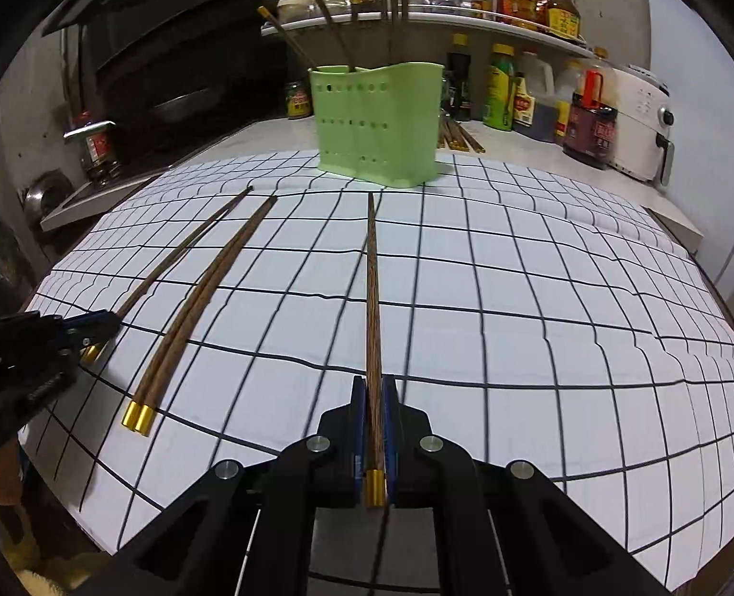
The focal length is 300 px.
Query: How far away does the green perforated holder at column 378, row 125 sit from the point where this was shot? I need it in m. Leave out the unit.
Result: 0.259
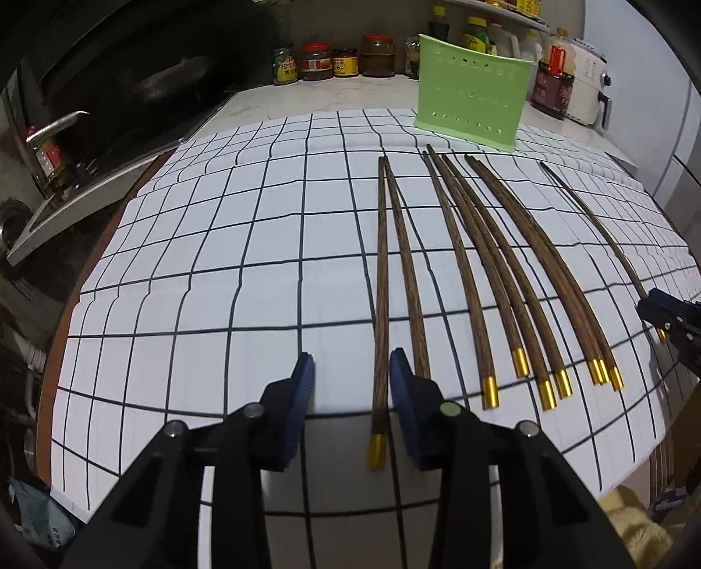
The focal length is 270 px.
Query: How far away does the spot at column 449, row 81 sit from the point where this was shot? I need it in m. Leave out the unit.
Result: 0.230
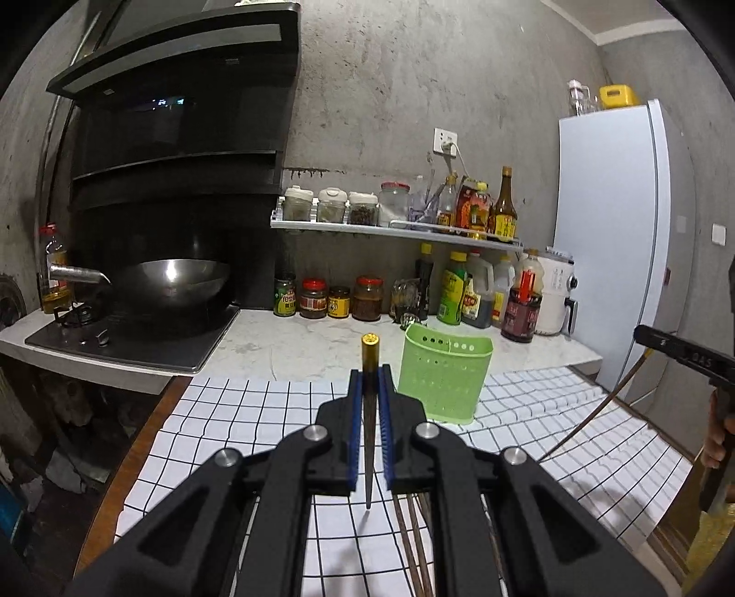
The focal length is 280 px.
Query: How far away does the spot at column 325, row 346 sit from the point where this was shot? I need it in m. Leave out the unit.
Result: 0.677
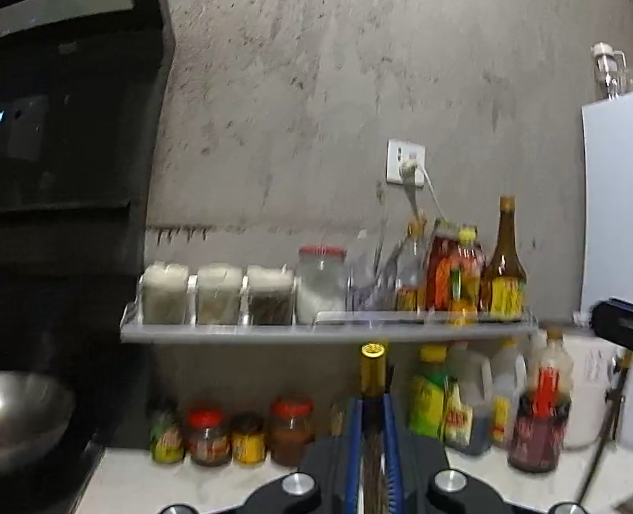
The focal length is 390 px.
Query: How far away does the spot at column 238, row 138 sit from the point where this was shot? I need it in m. Leave out the unit.
Result: 0.725
